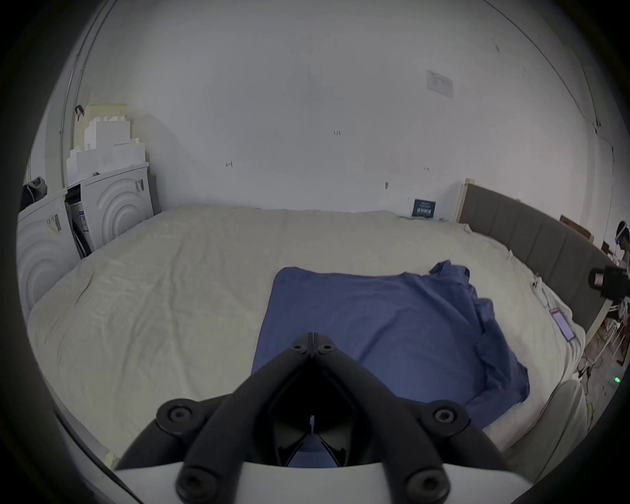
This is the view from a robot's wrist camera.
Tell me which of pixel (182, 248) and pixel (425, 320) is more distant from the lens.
Probably pixel (182, 248).
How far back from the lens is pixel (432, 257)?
63.2 centimeters or so.
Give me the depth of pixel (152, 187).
That's 103.4 centimeters.
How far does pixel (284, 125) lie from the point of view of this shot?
Looks like 93.7 centimeters.
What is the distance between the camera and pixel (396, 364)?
Looks like 28.7 centimeters.
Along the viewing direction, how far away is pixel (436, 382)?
The depth is 24.3 centimeters.
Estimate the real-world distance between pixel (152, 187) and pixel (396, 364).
~166.4 centimeters
